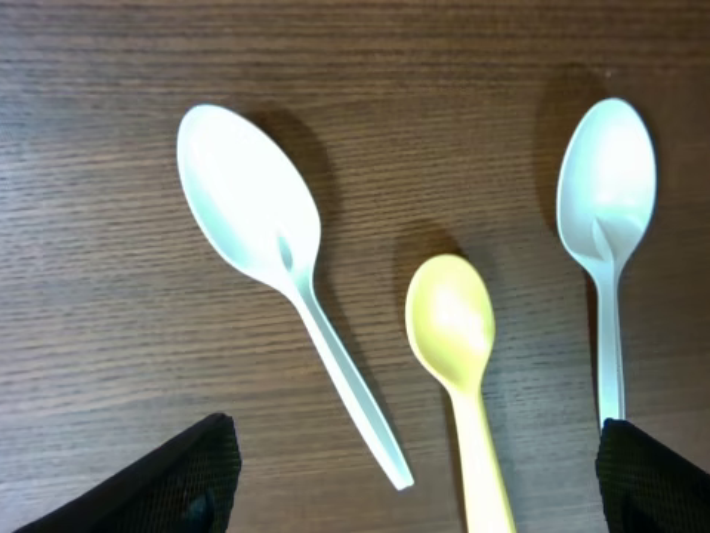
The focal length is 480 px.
end-effector offset to the white spoon at column 252, row 206 = 5.4 cm to the left, 2.4 cm up, 7.8 cm forward
the yellow spoon at column 448, row 313 camera depth = 17.7 cm
the yellow spoon at column 448, row 313 side relative to gripper (left/right) = right
